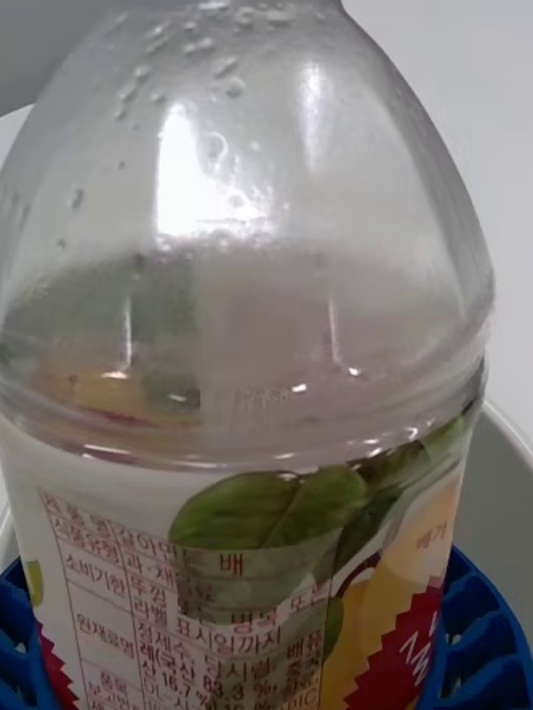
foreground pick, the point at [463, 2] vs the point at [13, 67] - the point at [463, 2]
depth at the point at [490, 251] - 566mm
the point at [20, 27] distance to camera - 1069mm
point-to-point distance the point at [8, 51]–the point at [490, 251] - 956mm
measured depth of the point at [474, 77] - 692mm
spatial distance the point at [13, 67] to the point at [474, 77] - 842mm
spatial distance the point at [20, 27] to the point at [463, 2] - 755mm
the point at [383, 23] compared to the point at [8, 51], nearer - the point at [383, 23]
